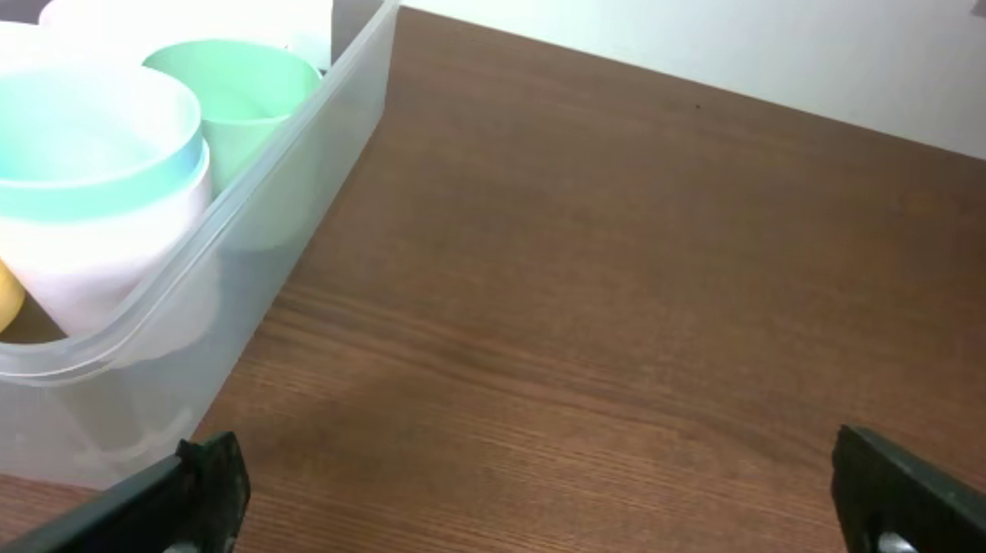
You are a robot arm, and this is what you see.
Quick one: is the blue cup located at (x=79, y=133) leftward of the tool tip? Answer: yes
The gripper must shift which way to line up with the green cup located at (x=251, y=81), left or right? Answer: In the photo, the green cup located at (x=251, y=81) is found to the left of the gripper.
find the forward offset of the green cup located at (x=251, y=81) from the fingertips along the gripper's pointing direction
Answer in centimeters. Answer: For the fingertips to be even with the green cup located at (x=251, y=81), the arm must advance 22.1 centimeters.
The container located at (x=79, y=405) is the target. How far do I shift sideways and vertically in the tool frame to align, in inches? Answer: To line the gripper up with the container located at (x=79, y=405) in its own frame, it should move 4.9 inches to the left and 1.3 inches down.
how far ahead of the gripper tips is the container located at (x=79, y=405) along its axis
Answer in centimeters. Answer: The approach depth from the fingertips to the container located at (x=79, y=405) is about 5.4 centimeters.
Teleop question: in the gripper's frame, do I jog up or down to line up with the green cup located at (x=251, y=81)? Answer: To aim directly at the green cup located at (x=251, y=81), the end effector must shift, in its own frame, up.
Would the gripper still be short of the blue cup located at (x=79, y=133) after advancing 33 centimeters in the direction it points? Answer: no
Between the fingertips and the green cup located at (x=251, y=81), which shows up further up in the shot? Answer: In the shot, the green cup located at (x=251, y=81) appears further up.
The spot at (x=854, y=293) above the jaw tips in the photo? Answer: Yes.
